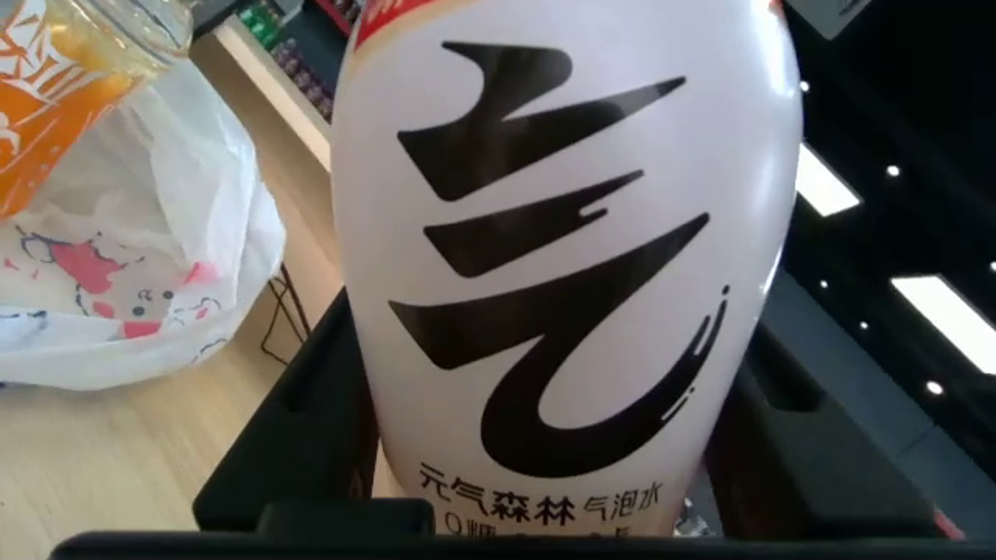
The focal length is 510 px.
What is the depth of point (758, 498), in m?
0.076
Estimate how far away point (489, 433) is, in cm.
7.4
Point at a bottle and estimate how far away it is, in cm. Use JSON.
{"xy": [568, 131], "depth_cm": 5.8}
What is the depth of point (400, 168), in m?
0.064
